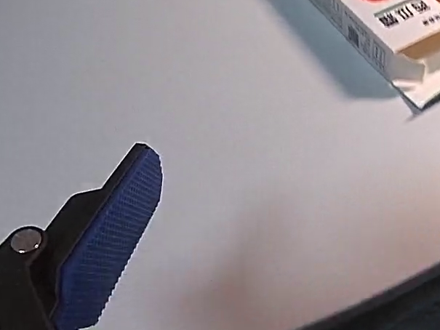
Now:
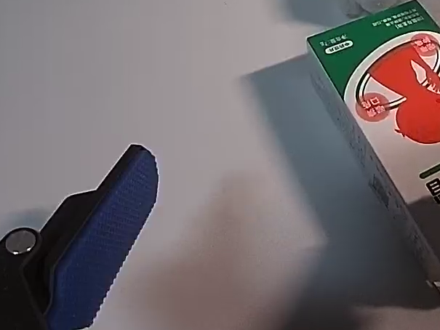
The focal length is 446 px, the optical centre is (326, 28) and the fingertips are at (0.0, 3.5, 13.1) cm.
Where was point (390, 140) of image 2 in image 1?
[356, 1]
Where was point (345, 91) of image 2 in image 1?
out of view
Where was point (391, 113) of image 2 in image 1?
out of view
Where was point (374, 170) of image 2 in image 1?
[349, 23]
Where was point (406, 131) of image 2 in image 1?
out of view
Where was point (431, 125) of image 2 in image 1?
out of view
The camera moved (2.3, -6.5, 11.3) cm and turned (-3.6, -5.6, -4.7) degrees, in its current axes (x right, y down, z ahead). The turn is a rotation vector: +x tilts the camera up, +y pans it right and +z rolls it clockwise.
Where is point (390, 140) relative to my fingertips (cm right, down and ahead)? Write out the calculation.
In image 1: (356, 1)
Lens distortion: small
Without the rotation = (356, 1) rotated by (3.6, 5.6, 4.7) degrees = (404, -23)
Disparity in y = -23 - 140 = -163 px
Pixels from centre = -23 - 28 = -51 px
Depth = (focal length * move down - pixels from centre * move ahead) / disparity = (446 * (-6.5) - (-51) * 11.3) / (-163) = (-2899 - (-576.3)) / (-163) = -2322.7 / (-163) = 14.2 cm
Right of the camera = (x - centre x) * depth / focal length = (390 - 326) * 14.2 / 446 = 2.0 cm
Down from the camera = (y - centre y) * depth / focal length = (140 - 28) * 14.2 / 446 = 3.6 cm
Offset = (right, down, depth) - fingertips = (2.0, 3.6, 14.2) - (0.0, 3.5, 13.1) = (2.0, 0.1, 1.1) cm
Between the fingers? maybe
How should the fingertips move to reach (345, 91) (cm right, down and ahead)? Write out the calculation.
In image 1: out of view, so can't triangulate
Estimated depth ~ 15.3 cm
Right of the camera = (x - centre x) * depth / focal length = (345 - 326) * 15.3 / 446 = 0.7 cm
Down from the camera = (y - centre y) * depth / focal length = (91 - 28) * 15.3 / 446 = 2.2 cm
Offset = (right, down, depth) - fingertips = (0.7, 2.2, 15.3) - (0.0, 3.5, 13.1) = (0.7, -1.3, 2.2) cm
Between the fingers? no
